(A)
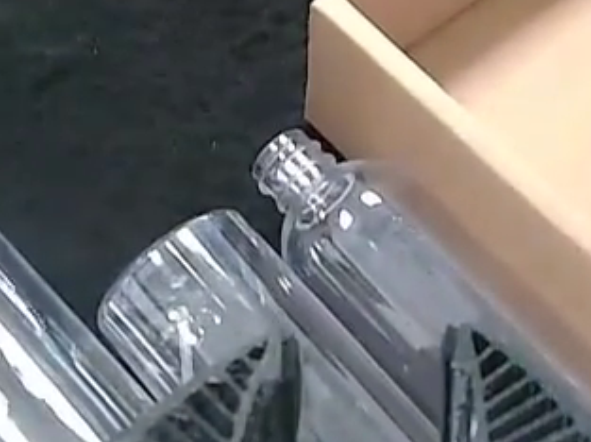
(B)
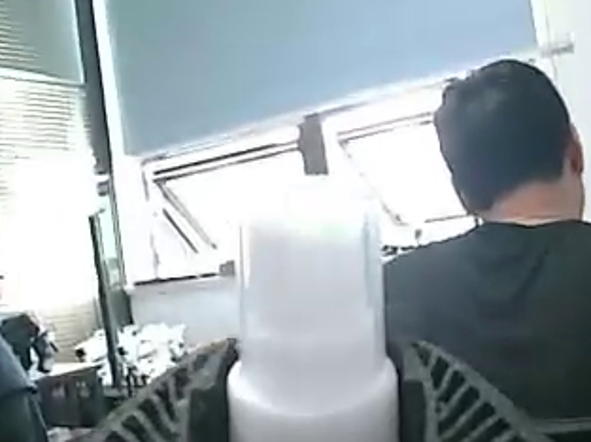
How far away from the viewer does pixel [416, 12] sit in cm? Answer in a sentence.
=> Pixel [416, 12] sits about 233.3 cm away.
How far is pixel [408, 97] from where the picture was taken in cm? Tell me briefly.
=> Approximately 237.7 cm.
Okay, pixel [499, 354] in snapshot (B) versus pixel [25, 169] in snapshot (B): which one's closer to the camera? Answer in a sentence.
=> Pixel [499, 354] in snapshot (B) is the nearer one.
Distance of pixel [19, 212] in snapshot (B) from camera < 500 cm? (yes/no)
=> Yes.
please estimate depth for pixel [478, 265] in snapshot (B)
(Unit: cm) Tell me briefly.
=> Somewhere near 90.9 cm.
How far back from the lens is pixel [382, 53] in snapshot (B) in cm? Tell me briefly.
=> About 242.4 cm.
